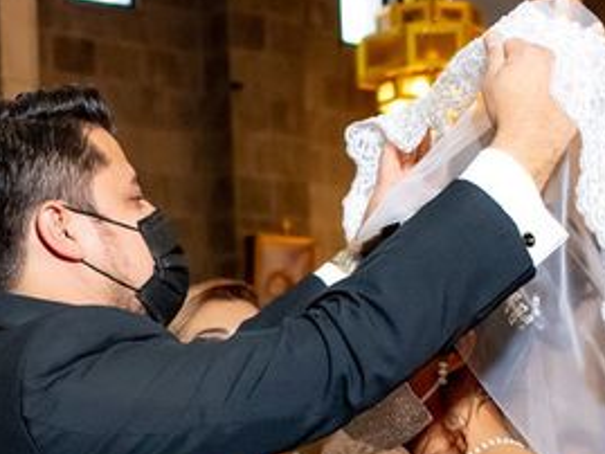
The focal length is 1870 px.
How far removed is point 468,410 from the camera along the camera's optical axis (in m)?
2.78

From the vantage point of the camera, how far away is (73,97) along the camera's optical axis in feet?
7.76

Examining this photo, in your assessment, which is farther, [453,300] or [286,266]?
[286,266]

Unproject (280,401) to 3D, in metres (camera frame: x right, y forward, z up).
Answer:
(-0.02, 2.03, -0.19)

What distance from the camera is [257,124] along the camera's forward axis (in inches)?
580

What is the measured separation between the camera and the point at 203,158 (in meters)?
14.7

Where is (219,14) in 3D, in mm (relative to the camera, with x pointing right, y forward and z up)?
(-650, 14693, 1657)

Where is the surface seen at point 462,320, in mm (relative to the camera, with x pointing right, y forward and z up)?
(179, 2098, -105)

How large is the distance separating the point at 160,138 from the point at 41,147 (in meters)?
12.2

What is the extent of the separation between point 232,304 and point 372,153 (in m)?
1.08

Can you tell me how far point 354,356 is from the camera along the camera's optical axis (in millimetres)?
2055

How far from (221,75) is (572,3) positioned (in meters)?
12.1

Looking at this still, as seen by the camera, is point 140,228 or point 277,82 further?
point 277,82

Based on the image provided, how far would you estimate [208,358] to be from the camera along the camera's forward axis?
2062 mm

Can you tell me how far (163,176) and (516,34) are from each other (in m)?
12.0

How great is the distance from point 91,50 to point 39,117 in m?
12.1

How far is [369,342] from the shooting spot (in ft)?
6.74

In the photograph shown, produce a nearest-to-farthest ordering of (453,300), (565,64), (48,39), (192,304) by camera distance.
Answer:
1. (453,300)
2. (565,64)
3. (192,304)
4. (48,39)

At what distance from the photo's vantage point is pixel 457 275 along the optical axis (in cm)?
209

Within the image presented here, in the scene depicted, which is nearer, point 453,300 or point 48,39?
point 453,300

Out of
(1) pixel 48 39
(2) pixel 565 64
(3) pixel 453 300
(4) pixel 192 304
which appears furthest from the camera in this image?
(1) pixel 48 39

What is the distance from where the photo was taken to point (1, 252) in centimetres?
231

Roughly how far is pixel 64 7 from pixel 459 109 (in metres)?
11.7
